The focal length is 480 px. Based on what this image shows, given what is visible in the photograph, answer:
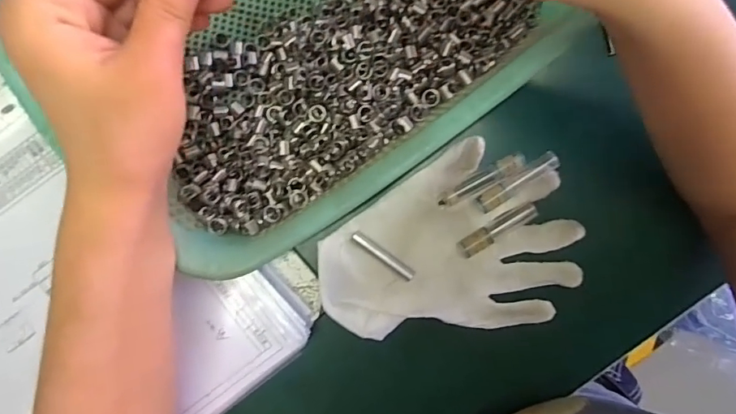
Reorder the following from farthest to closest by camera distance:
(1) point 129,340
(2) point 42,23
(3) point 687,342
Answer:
1. (3) point 687,342
2. (1) point 129,340
3. (2) point 42,23

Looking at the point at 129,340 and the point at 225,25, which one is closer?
the point at 129,340

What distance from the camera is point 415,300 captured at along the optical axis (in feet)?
1.065

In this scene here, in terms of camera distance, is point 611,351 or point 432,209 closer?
point 432,209

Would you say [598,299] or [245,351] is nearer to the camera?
[245,351]

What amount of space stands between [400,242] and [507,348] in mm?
155

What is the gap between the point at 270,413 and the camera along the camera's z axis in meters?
0.375

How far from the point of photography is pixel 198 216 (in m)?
0.281

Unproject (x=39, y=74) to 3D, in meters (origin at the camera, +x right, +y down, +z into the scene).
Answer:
(-0.125, -0.050, 0.190)

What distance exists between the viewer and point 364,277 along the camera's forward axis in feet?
1.064

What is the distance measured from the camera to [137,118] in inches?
7.52

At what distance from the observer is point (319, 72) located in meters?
0.306

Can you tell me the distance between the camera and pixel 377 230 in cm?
32.6

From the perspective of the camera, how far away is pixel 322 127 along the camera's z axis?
305 millimetres

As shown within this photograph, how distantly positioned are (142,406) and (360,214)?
0.548 ft

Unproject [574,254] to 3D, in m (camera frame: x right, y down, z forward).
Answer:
(0.172, 0.040, 0.388)

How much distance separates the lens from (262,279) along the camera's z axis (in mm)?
314

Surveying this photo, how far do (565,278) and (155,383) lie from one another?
0.854 ft

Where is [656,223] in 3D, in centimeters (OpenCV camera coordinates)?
(21.6, 1.3, 34.6)

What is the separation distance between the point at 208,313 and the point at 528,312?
20.9 cm

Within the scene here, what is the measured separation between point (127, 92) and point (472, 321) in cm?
24.4

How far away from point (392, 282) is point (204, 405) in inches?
5.63

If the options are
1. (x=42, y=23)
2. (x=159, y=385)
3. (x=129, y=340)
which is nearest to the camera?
(x=42, y=23)
